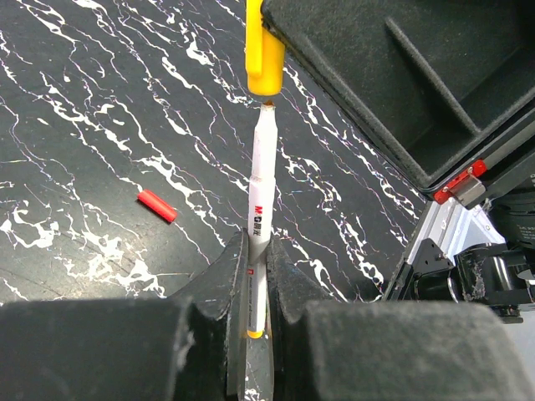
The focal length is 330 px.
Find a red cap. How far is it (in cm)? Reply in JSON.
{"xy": [157, 205], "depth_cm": 32.4}
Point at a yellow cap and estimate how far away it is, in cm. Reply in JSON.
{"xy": [264, 50], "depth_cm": 9.2}
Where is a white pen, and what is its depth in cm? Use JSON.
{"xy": [260, 209], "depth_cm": 12.8}
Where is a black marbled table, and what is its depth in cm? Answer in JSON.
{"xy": [84, 100], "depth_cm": 34.0}
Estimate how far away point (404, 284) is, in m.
0.46
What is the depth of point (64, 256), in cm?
27.7
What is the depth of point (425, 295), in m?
0.44
